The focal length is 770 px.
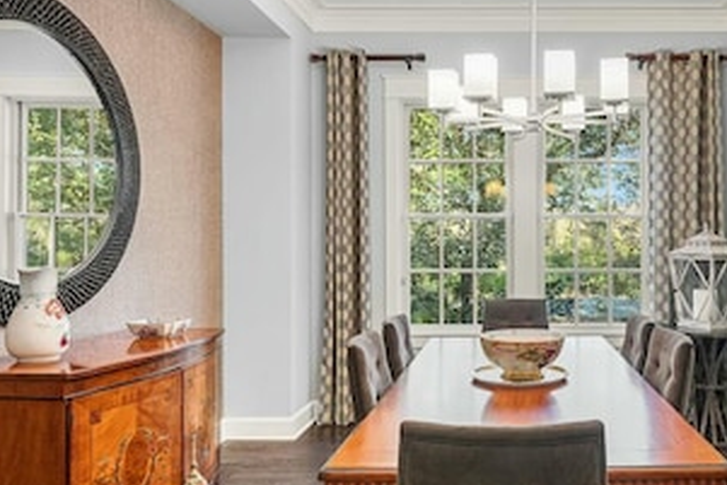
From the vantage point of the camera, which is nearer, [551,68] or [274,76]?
[551,68]

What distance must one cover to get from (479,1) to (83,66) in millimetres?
2580

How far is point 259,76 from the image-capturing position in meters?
5.13

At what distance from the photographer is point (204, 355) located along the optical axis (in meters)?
3.54

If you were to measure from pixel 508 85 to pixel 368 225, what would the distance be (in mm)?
1367

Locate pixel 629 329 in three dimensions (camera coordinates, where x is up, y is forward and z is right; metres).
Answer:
(-0.43, 3.62, 1.30)

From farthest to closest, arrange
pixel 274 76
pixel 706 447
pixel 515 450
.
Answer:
pixel 274 76 > pixel 706 447 > pixel 515 450

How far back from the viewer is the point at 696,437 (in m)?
1.90

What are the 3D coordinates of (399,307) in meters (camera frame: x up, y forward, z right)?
(-0.46, 5.52, 0.28)

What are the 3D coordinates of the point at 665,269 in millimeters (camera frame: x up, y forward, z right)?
(-179, 4888, 2015)

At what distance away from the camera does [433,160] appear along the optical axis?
5519 mm

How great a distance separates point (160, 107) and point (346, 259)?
5.15 feet

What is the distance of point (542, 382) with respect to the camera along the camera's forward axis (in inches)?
102

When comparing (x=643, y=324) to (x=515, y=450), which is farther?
(x=643, y=324)

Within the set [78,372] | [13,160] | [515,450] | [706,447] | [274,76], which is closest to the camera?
[515,450]

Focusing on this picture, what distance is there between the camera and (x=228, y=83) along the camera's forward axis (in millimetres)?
5166

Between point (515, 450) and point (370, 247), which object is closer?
point (515, 450)

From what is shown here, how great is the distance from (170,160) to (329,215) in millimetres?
1209

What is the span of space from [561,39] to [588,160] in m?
0.86

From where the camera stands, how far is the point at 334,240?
17.5 feet

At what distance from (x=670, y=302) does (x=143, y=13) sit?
3.56 meters

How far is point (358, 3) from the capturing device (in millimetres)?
5328

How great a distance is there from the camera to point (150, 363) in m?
3.01
